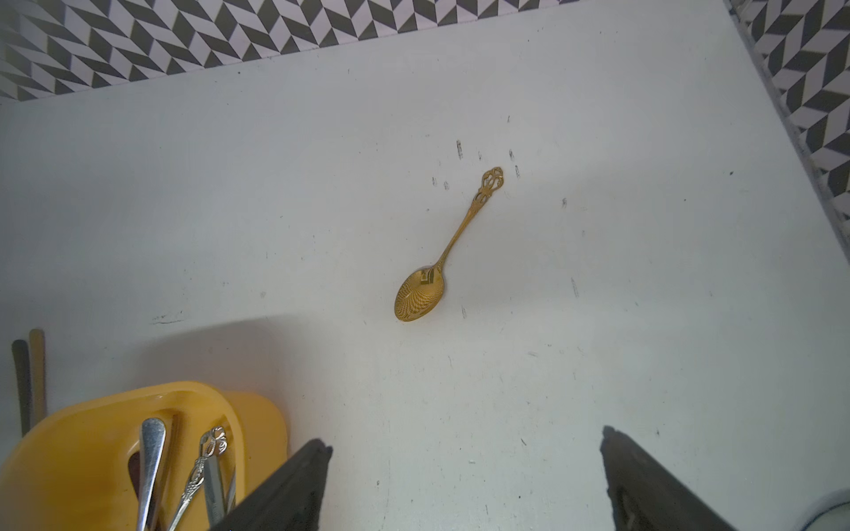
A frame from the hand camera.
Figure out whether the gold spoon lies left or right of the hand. Looks like left.
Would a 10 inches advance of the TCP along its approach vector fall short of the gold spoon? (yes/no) no
